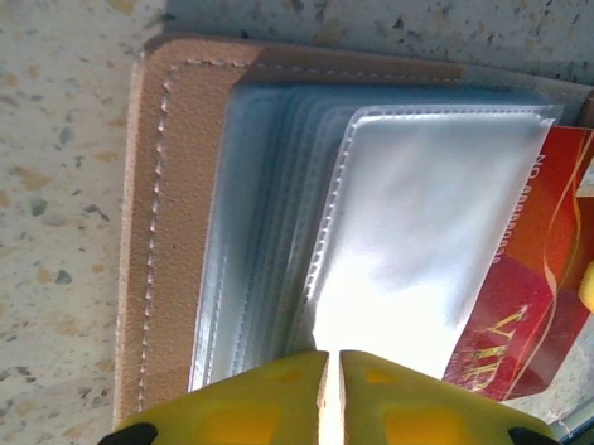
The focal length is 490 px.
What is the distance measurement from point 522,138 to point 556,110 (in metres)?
0.011

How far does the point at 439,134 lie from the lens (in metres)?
0.077

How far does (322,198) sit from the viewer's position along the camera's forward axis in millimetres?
73

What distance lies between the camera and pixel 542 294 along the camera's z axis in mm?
126

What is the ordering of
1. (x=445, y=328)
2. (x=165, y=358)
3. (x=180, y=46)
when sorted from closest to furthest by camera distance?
(x=180, y=46) < (x=165, y=358) < (x=445, y=328)

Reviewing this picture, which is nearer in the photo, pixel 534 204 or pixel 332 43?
pixel 332 43

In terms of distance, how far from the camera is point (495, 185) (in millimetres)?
93

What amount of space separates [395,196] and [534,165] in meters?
0.037

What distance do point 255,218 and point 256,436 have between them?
3.2 cm

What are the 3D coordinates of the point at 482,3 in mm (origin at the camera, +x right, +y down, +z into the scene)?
(34, -40, 85)

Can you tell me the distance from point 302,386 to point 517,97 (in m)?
0.066

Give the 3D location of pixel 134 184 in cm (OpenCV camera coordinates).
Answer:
(-2.2, -0.5, 6.8)

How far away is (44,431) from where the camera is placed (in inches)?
3.42

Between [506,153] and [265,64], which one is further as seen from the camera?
[506,153]

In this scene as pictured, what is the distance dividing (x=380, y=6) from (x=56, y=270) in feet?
0.204

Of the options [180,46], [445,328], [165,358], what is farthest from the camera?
[445,328]

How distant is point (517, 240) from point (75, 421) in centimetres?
9.5

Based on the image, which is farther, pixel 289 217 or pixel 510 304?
pixel 510 304

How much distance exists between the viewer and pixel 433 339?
0.371 ft

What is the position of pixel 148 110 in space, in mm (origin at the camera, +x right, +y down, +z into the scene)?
(-19, -14, 63)

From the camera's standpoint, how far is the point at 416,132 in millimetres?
75

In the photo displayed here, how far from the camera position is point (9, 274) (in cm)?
6.8

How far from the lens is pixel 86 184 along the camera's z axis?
2.63 inches
